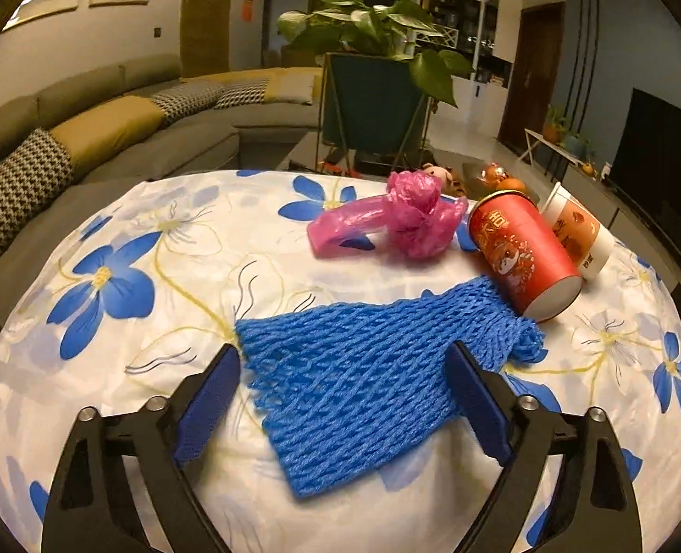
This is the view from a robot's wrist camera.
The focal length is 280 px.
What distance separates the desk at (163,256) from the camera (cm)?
15.3 cm
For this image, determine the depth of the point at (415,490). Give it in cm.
8.5 cm
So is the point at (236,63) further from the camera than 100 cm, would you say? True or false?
true
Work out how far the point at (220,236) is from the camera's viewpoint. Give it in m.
0.177 m
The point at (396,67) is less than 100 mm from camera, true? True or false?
false
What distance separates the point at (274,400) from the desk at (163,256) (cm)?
11.9 cm
